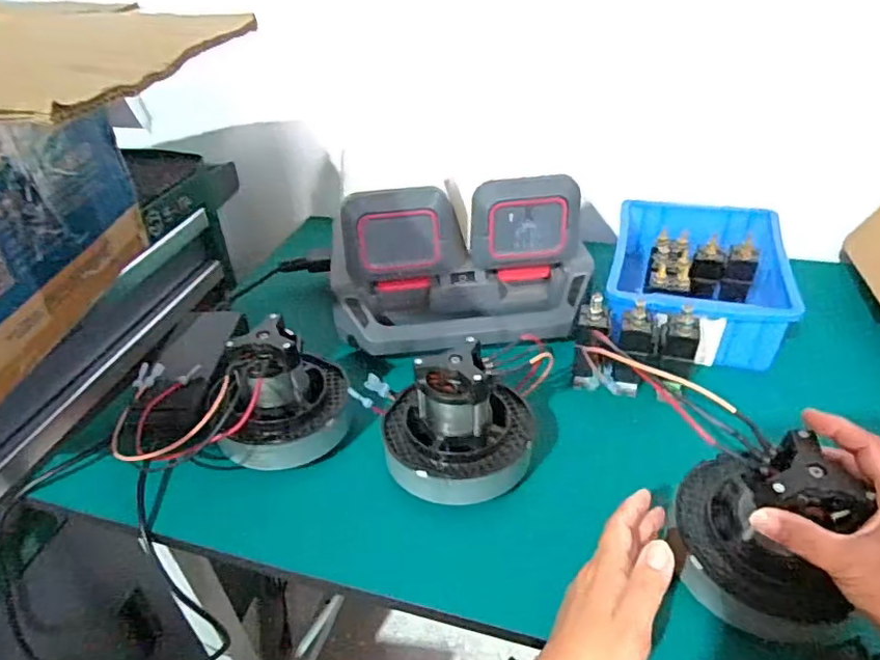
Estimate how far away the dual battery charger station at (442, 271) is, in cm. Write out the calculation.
Opposite edges: (330, 281), (593, 260)
True span ≈ 27.4 cm
Span in the image = √((593 − 330)² + (281 − 260)²) = 264 px
Focal length ≈ 600 px
Distance from the camera = focal length × true span / span in the image = 600 × 27.4 / 264 = 62.3 cm
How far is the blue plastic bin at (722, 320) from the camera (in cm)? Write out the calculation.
Opposite edges: (604, 292), (800, 292)
True span ≈ 22.1 cm
Span in the image = 800 − 604 = 196 px
Distance from the camera = focal length × true span / span in the image = 600 × 22.1 / 196 = 67.7 cm
